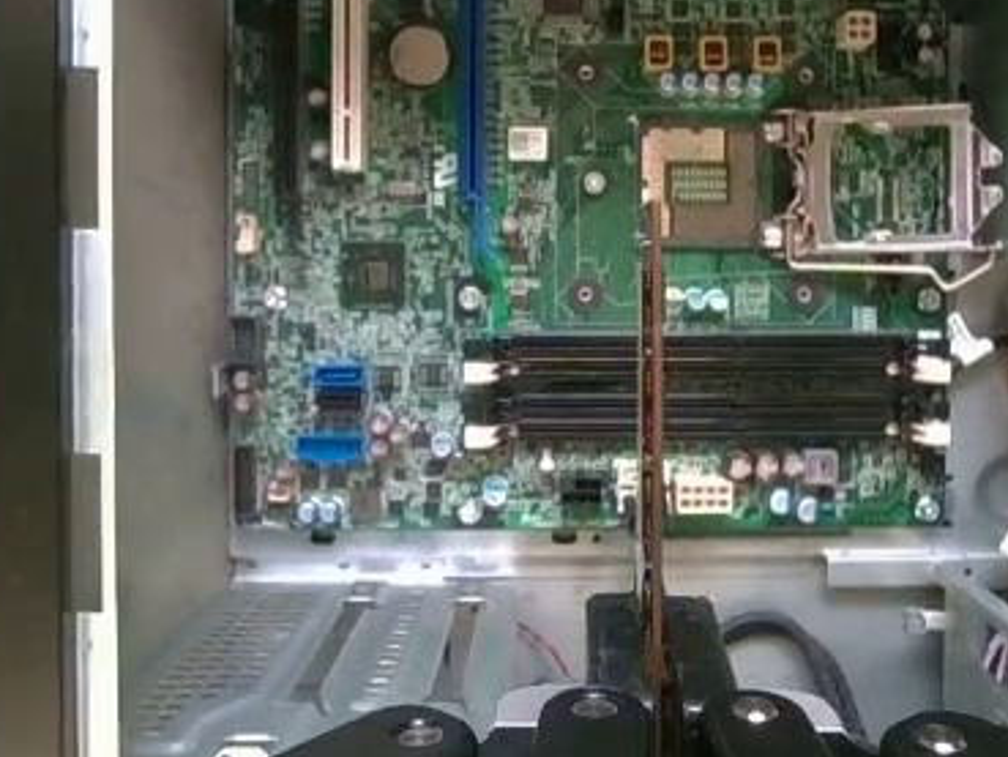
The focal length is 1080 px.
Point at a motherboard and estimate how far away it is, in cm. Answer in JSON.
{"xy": [514, 36], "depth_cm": 36.5}
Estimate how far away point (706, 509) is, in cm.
35.9
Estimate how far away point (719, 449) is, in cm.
36.6
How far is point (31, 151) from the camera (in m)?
0.21
